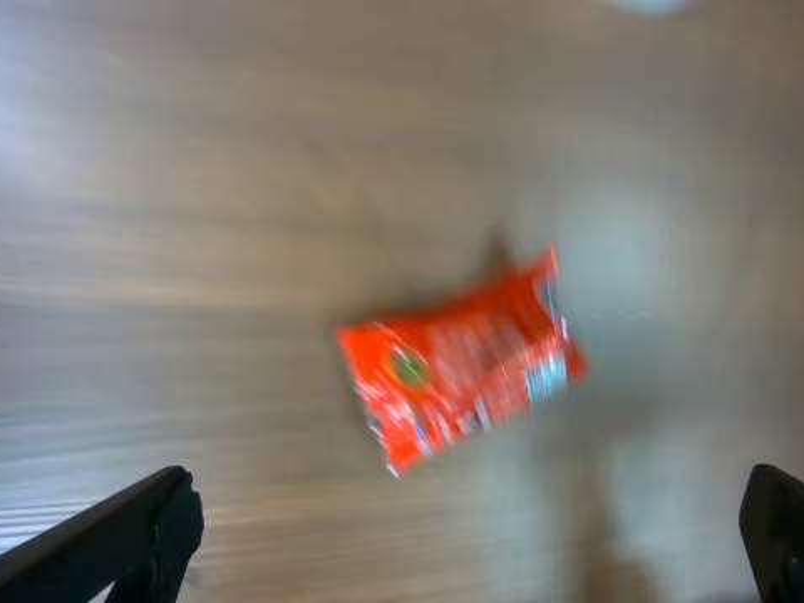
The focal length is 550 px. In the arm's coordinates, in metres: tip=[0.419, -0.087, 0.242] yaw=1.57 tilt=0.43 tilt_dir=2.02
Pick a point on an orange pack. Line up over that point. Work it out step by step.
Orange pack: pixel (458, 365)
Going straight down, the gripper lands at: (307, 250)
Gap right in the image ~ 0.082 m
Gap up in the image ~ -0.072 m
Image right, in the arm's axes = (cos(yaw), sin(yaw)) = (cos(1.57), sin(1.57)) = (0.001, 1.000)
Image up, in the arm's axes = (-sin(yaw), cos(yaw)) = (-1.000, 0.001)
Move = gap right * image right + gap up * image up = 0.082 * (0.001, 1.000) + (-0.072) * (-1.000, 0.001) = (0.072, 0.082) m
New position = tip + move = (0.419, -0.087) + (0.072, 0.082) = (0.491, -0.005) m
Length of the move = sqrt(0.072**2 + 0.082**2) = 0.109 m
Lined up to begin with (within 0.02 m)? 0.109 >= 0.02, so no
